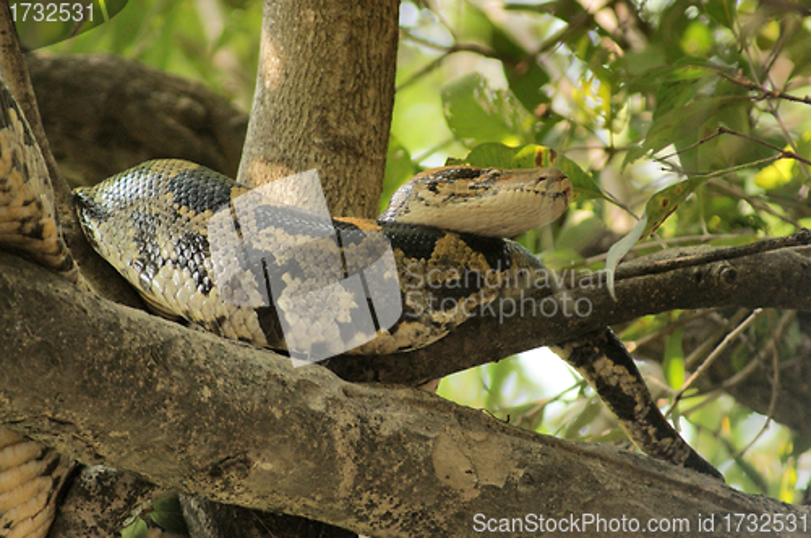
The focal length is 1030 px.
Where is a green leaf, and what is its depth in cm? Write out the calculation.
Pixel: (649, 222)
Edges: (607, 284), (698, 177)
Size in pixels = √((698 - 607)² + (284 - 177)²) = 140 px
True size ≈ 9.5 cm
Depth = focal length × true size / size in pixels = 1030 × 9.5 / 140 = 69.9 cm
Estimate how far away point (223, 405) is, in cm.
60.4
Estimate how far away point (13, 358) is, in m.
0.553
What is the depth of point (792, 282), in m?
0.814
